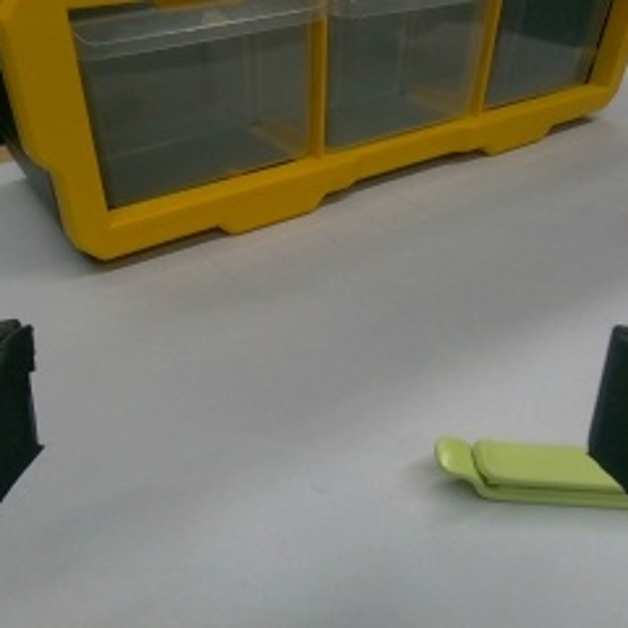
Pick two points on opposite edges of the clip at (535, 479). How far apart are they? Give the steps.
True span ≈ 1.6 cm
Edge pixels: (534, 503), (538, 446)
Span in pixels = sqrt((538 - 534)^2 + (503 - 446)^2) = 57 px
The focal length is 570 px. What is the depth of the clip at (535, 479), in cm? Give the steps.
Depth = focal length * true span / span in pixels = 570 * 1.6 / 57 = 16.0 cm
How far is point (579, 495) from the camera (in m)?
0.154
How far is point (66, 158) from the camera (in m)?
0.228
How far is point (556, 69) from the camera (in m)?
0.376
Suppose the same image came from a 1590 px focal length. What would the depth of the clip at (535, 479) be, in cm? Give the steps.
Depth = focal length * true span / span in pixels = 1590 * 1.6 / 57 = 44.6 cm
